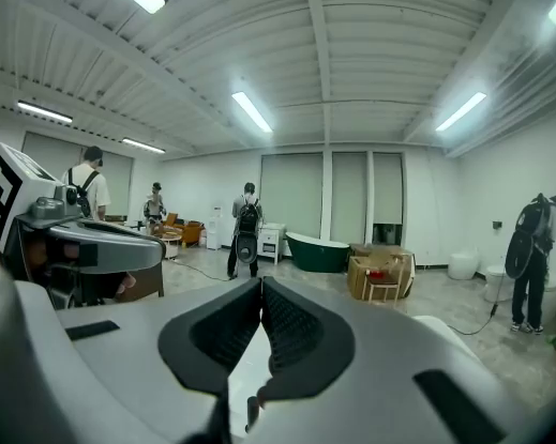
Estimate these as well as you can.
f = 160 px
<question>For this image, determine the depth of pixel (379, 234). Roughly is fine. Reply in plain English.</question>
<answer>The range from the camera to pixel (379, 234) is 338 cm.</answer>
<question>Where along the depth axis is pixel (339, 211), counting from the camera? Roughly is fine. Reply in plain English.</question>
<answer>The distance between the lens and pixel (339, 211) is 356 cm.</answer>
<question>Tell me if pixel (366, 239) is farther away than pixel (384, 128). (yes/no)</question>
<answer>Yes.</answer>
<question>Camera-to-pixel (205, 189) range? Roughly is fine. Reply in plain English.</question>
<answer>In camera coordinates, pixel (205, 189) has a depth of 436 cm.</answer>
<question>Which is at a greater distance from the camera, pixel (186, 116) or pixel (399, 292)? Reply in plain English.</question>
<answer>Between pixel (186, 116) and pixel (399, 292), the greater distance from the camera belongs to pixel (186, 116).</answer>
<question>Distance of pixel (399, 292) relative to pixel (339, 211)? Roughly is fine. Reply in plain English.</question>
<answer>The actual distance between pixel (339, 211) and pixel (399, 292) is close to 207 cm.</answer>
